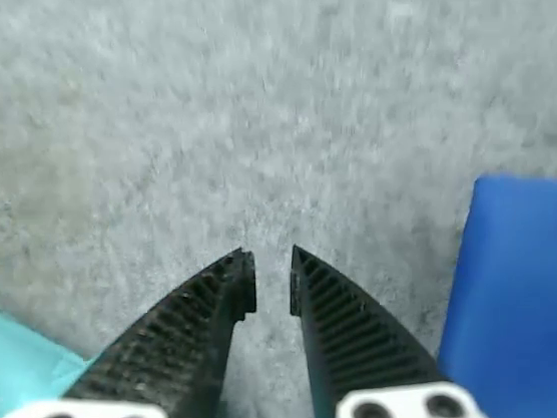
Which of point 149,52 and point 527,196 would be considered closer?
point 527,196

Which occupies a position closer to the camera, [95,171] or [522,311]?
[522,311]

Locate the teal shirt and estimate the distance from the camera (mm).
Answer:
(11, 369), 175 mm

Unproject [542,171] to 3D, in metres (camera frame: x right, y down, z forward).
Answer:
(0.109, -0.015, 0.187)

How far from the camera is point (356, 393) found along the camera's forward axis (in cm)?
8.2

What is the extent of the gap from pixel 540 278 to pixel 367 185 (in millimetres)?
73

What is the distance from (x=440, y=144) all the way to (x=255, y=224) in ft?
0.279

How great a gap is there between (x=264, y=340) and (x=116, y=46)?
150 millimetres

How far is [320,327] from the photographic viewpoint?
0.336 feet

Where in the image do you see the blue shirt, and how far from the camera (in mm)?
[532,299], 141 mm

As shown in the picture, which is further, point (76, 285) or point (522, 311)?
point (76, 285)

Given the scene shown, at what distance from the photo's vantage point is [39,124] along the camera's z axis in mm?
211

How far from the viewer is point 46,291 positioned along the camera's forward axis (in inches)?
7.52

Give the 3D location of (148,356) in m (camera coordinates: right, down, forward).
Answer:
(-0.026, 0.030, 0.092)

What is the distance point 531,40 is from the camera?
7.84 inches

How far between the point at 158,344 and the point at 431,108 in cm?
15.3

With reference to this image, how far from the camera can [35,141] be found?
0.686 feet

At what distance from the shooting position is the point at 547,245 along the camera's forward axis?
14.4 centimetres

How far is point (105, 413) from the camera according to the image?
7.6cm
